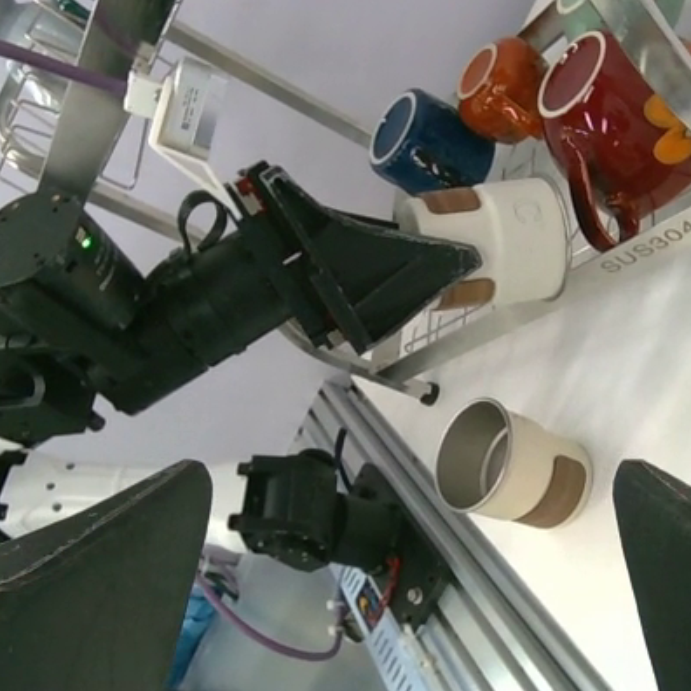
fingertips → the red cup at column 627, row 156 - 31.4 cm
